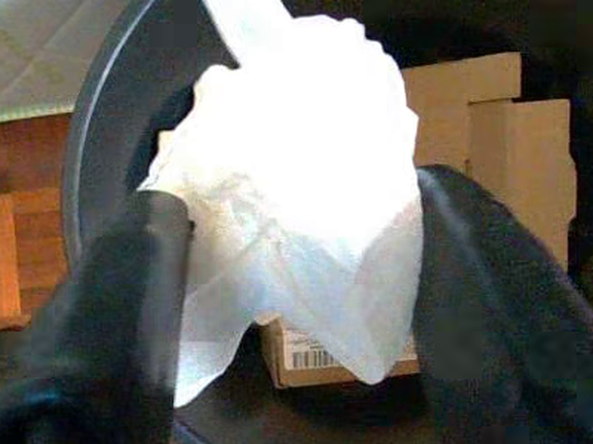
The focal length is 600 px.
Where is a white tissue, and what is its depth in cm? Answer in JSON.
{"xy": [289, 157], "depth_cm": 8.7}
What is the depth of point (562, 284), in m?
0.064
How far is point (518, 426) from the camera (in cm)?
6.0
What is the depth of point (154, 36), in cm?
30.7
